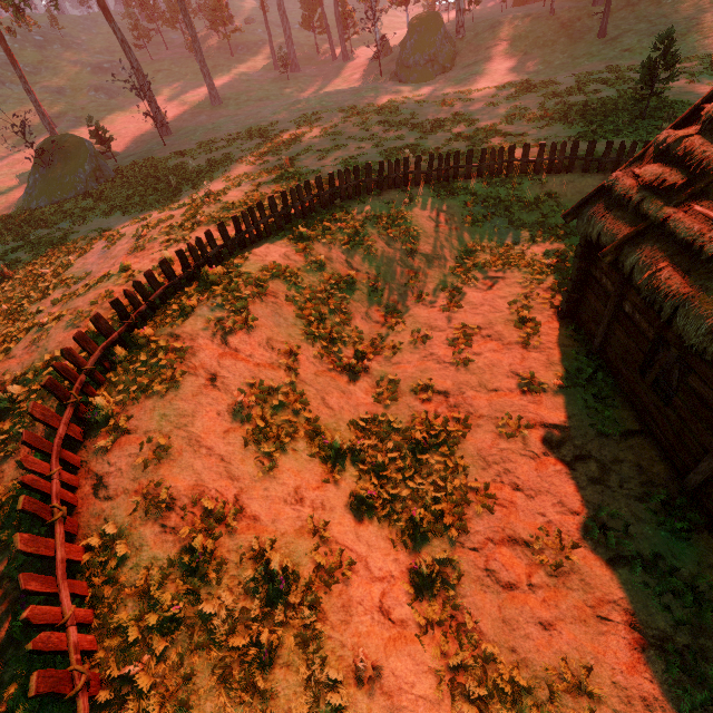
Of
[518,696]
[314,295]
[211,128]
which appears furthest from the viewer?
[211,128]

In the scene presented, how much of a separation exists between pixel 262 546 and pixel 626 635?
6.34 metres

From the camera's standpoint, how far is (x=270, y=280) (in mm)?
11703

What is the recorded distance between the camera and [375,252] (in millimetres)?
14141

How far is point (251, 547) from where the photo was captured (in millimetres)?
6508

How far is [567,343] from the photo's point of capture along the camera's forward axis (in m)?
10.5

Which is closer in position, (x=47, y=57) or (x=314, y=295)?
(x=314, y=295)

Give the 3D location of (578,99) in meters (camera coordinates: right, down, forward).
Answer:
(14.53, -16.79, 23.31)

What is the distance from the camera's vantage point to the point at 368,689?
18.1 ft

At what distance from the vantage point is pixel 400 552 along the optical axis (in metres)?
7.37

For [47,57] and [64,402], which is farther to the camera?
[47,57]

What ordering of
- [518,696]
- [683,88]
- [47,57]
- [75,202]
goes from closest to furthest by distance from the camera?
[518,696] < [683,88] < [75,202] < [47,57]

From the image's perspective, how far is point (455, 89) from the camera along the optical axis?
3231cm

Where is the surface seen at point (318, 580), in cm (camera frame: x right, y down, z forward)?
(-70, 411, 652)

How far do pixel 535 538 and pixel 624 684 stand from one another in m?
2.23

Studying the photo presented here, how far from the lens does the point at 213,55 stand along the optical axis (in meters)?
57.5

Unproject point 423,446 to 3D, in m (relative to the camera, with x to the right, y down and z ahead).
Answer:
(1.69, 2.24, 8.91)

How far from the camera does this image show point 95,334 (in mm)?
9633

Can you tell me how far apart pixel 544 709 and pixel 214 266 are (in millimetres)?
12393

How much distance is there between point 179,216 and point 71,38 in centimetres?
7961

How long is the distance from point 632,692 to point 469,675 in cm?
239

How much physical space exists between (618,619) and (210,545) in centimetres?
707

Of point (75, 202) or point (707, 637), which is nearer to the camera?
point (707, 637)
